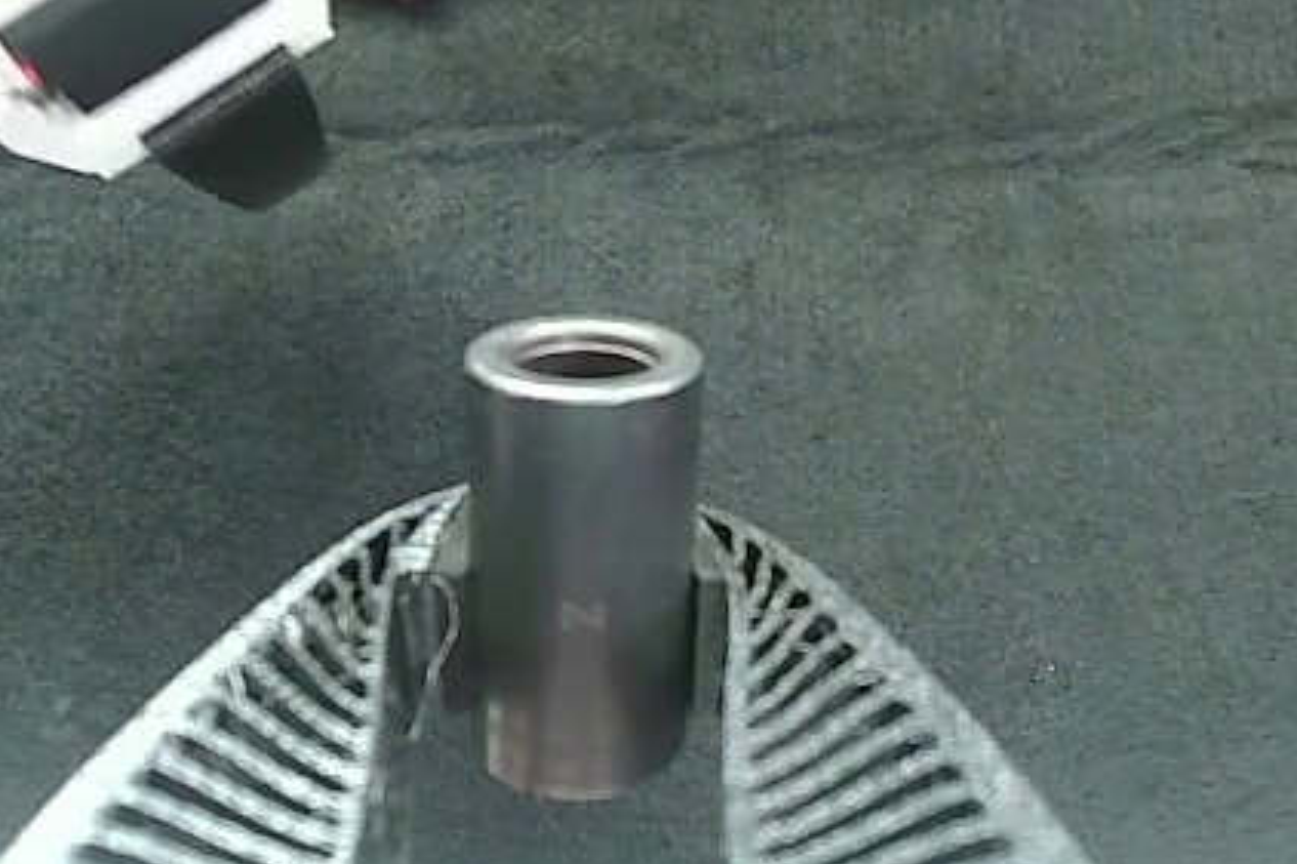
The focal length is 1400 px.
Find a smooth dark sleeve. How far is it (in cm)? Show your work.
Pixel: (582, 493)
Edge pixels: (565, 801), (583, 318)
Apparent span = √((583 − 565)² + (801 − 318)²) = 483 px
Actual span ≈ 4.2 cm
Distance = focal length × actual span ÷ apparent span = 1400 × 4.2 ÷ 483 = 12.2 cm
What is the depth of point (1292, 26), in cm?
30.6
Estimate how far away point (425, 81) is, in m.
0.30
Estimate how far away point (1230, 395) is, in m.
0.28
